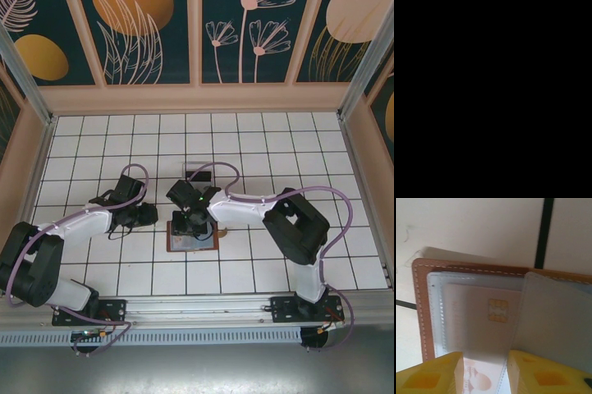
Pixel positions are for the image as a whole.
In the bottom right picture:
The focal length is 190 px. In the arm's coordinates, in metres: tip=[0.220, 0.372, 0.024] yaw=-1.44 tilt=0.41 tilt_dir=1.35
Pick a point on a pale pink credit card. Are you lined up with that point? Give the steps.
Pale pink credit card: pixel (473, 324)
Where the gripper would land: (488, 356)
Offset right in the image: about -0.008 m
Offset up in the image: about 0.018 m
Image right, in the arm's axes = (cos(yaw), sin(yaw)) = (cos(-1.44), sin(-1.44)) = (0.130, -0.991)
Image up, in the arm's axes = (-sin(yaw), cos(yaw)) = (0.991, 0.130)
Move = offset right * image right + offset up * image up = -0.008 * (0.130, -0.991) + 0.018 * (0.991, 0.130) = (0.017, 0.010) m
Goal = tip + move = (0.220, 0.372) + (0.017, 0.010) = (0.237, 0.382) m
Distance to move = sqrt(0.017^2 + 0.010^2) = 0.01972 m
Lined up (within 0.02 m)? 0.01972 < 0.02, so yes
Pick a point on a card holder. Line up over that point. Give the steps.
Card holder: pixel (421, 314)
Where the gripper would land: (488, 356)
Offset right in the image: about -0.041 m
Offset up in the image: about 0.018 m
Image right, in the arm's axes = (cos(yaw), sin(yaw)) = (cos(-1.44), sin(-1.44)) = (0.130, -0.991)
Image up, in the arm's axes = (-sin(yaw), cos(yaw)) = (0.991, 0.130)
Move = offset right * image right + offset up * image up = -0.041 * (0.130, -0.991) + 0.018 * (0.991, 0.130) = (0.013, 0.043) m
Goal = tip + move = (0.220, 0.372) + (0.013, 0.043) = (0.233, 0.415) m
Distance to move = sqrt(0.013^2 + 0.043^2) = 0.045 m
Already lined up (within 0.02 m)? 0.045 >= 0.02, so no
